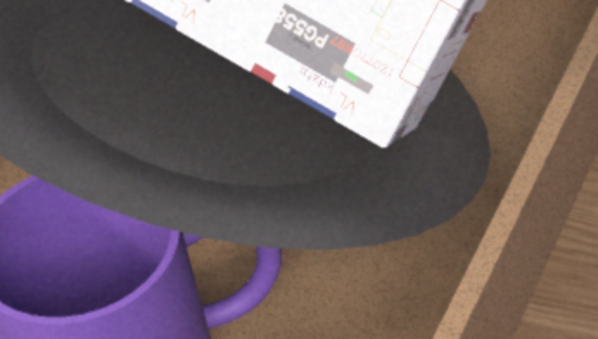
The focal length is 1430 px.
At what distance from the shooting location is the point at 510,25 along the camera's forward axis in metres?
0.729

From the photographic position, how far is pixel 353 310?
617mm

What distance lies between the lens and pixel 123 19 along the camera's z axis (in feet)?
2.106

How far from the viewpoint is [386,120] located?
55.7cm

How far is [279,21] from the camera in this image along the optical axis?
56.3 centimetres

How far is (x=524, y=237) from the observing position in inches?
22.42
